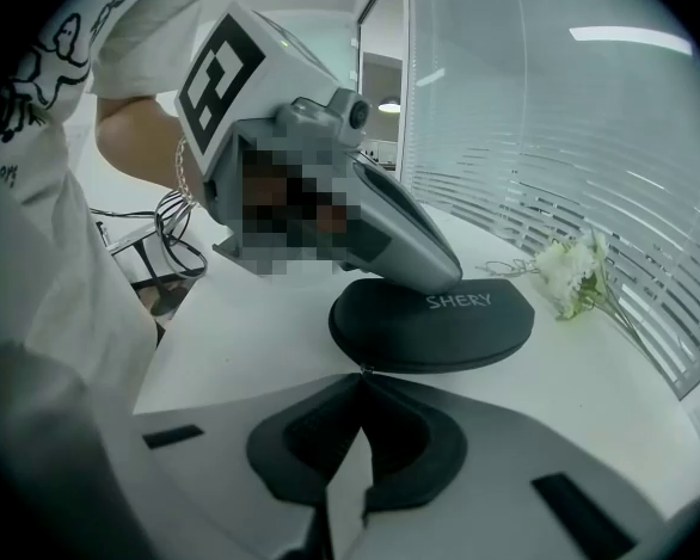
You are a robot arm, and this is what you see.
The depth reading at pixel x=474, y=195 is 0.437 meters.
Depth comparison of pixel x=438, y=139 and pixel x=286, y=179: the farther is pixel x=438, y=139.
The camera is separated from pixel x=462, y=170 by 0.452 meters.
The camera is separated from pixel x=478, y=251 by 0.297 meters.
